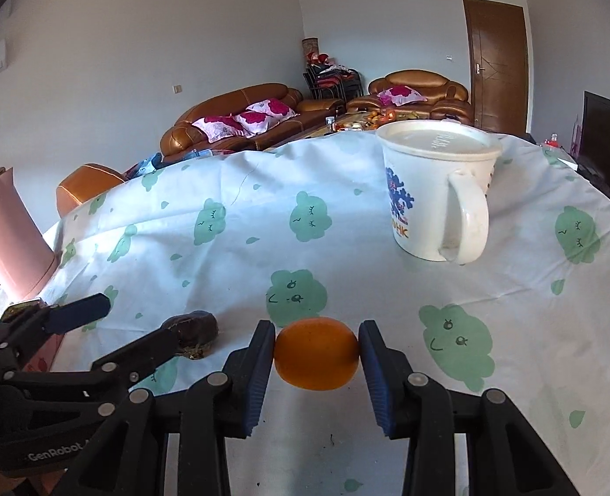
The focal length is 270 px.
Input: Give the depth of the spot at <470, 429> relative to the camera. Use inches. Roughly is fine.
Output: 2 inches
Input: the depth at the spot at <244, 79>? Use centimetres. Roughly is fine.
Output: 291 centimetres
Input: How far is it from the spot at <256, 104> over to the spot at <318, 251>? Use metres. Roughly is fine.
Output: 2.97 metres
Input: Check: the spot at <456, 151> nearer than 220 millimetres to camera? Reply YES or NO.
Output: YES
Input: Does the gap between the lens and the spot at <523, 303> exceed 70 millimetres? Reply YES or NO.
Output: YES
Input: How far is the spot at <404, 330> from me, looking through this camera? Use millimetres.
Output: 156 millimetres
